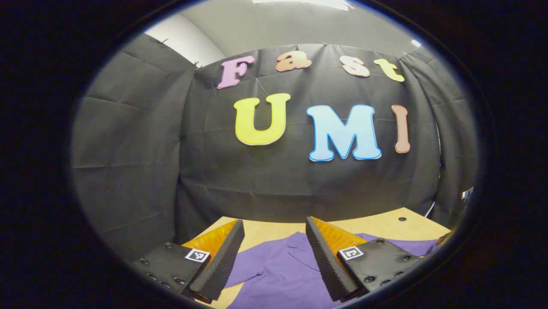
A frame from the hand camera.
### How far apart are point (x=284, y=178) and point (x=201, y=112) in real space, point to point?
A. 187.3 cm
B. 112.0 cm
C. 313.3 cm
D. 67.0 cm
D

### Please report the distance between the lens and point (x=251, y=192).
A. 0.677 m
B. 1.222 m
A

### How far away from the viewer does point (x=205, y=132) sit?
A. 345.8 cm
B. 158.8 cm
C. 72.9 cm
C

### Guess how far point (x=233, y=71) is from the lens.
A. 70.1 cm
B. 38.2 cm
A

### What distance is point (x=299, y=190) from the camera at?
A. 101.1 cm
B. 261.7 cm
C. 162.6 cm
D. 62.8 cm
D

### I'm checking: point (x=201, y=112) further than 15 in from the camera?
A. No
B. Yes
B

